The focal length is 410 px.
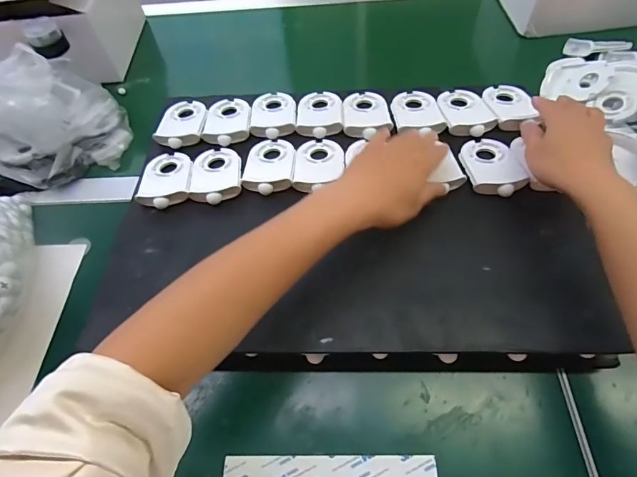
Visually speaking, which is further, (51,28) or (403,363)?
(51,28)

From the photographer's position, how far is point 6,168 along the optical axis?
505 mm

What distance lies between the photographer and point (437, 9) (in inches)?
40.08

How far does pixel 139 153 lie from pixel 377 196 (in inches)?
15.96

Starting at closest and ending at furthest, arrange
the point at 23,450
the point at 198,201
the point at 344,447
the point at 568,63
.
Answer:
the point at 23,450 < the point at 344,447 < the point at 198,201 < the point at 568,63

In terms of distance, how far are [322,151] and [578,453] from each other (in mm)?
384

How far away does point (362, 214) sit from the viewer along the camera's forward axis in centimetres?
32.1

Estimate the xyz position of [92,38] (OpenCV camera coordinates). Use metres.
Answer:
(-0.336, -0.297, 0.608)

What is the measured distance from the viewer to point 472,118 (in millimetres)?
498

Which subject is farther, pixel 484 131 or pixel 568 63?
pixel 568 63

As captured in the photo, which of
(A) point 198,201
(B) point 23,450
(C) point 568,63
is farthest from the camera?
(C) point 568,63

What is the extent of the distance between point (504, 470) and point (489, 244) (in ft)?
0.65

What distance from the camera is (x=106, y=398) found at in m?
0.22

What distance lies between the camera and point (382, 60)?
3.739 feet

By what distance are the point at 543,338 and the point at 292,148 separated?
33.3 centimetres

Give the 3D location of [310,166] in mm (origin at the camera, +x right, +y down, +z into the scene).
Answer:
(-9, -84, 476)

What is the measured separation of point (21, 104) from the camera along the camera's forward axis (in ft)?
1.51

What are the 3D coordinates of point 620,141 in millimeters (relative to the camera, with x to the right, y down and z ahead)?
(361, -116, 489)

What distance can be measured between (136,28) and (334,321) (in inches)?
27.35

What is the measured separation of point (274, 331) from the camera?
36.8 cm

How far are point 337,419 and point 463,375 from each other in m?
0.12

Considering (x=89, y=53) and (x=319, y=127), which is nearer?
(x=319, y=127)

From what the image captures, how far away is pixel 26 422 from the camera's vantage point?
209mm
